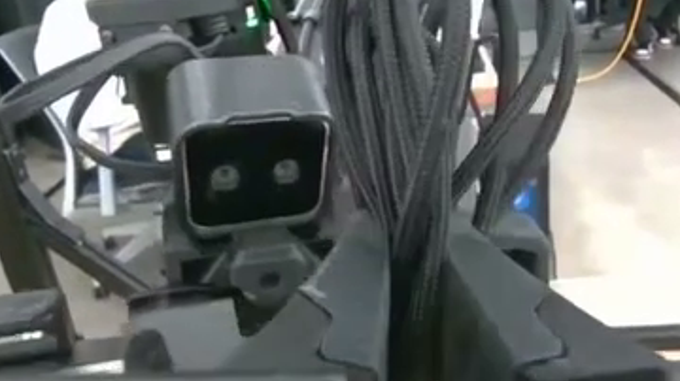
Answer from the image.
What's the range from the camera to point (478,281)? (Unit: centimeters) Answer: ~7.9 centimeters.
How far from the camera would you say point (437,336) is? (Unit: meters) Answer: ~0.092 meters.
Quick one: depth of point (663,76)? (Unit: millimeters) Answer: ~4031 millimeters.
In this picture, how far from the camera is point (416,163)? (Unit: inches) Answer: ~3.6 inches.
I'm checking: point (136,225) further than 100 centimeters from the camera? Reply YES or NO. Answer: YES.
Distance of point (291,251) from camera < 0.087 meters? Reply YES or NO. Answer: NO.
